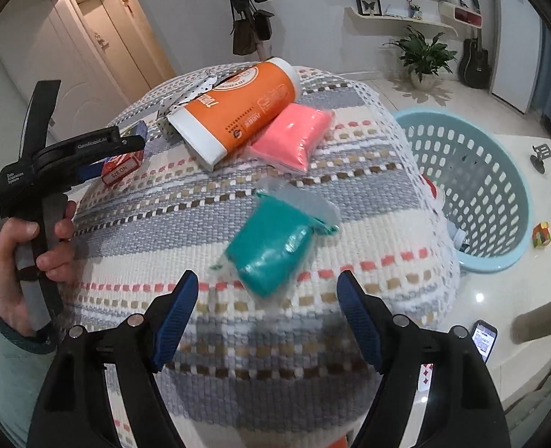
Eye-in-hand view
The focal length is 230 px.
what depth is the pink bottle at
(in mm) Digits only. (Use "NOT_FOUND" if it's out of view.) NOT_FOUND
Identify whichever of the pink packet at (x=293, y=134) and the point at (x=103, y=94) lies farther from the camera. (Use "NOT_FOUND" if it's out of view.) point at (x=103, y=94)
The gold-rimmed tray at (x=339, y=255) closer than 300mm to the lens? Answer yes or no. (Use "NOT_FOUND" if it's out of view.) NOT_FOUND
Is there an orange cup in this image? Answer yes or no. Yes.
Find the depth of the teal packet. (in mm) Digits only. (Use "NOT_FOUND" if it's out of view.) 114
